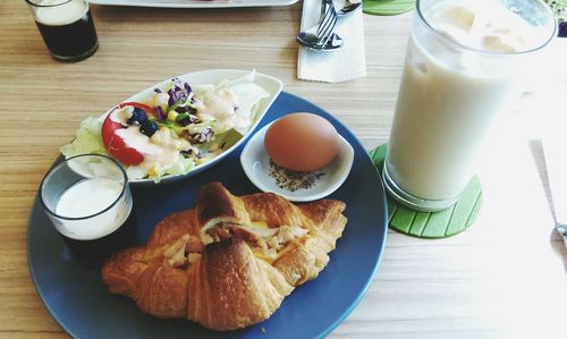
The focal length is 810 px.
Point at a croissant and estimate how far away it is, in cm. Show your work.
Pixel: (227, 257)
Edges: (109, 289), (345, 223)
Size in the image = sqrt((345 - 109)^2 + (289 - 223)^2) = 245 px
Real size ≈ 15.6 cm
Depth = focal length * real size / size in the image = 810 * 15.6 / 245 = 51.6 cm
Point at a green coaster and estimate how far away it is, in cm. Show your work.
Pixel: (432, 219)
Edges: (387, 198), (474, 220)
Size in the image = sqrt((474 - 387)^2 + (220 - 198)^2) = 90 px
Real size ≈ 6.4 cm
Depth = focal length * real size / size in the image = 810 * 6.4 / 90 = 57.6 cm
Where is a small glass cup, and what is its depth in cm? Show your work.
Pixel: (90, 206)
Edges: (70, 158), (109, 256)
Size in the image = sqrt((109 - 70)^2 + (256 - 158)^2) = 105 px
Real size ≈ 6.9 cm
Depth = focal length * real size / size in the image = 810 * 6.9 / 105 = 53.2 cm
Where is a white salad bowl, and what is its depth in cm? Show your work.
Pixel: (213, 78)
Edges: (129, 180), (270, 76)
Size in the image = sqrt((270 - 129)^2 + (180 - 76)^2) = 175 px
Real size ≈ 13.8 cm
Depth = focal length * real size / size in the image = 810 * 13.8 / 175 = 63.9 cm
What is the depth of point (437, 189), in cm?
57.0
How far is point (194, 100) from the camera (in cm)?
61.0
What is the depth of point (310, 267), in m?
0.519
